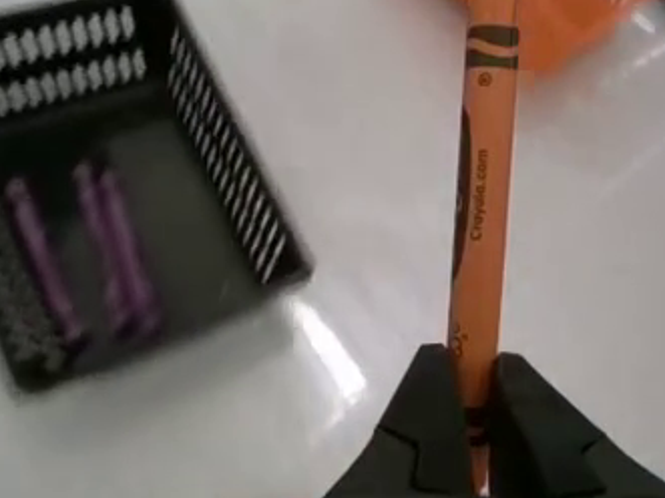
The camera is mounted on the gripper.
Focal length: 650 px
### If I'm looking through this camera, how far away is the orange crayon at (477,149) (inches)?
Around 4 in.

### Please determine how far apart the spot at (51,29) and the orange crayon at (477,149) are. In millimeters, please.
255 mm

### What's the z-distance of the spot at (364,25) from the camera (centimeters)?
It's 38 cm away.

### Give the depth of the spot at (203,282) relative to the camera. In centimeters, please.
I'd estimate 31 cm.

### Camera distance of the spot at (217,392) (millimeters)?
291 mm from the camera.

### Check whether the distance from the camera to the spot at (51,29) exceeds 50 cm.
No.

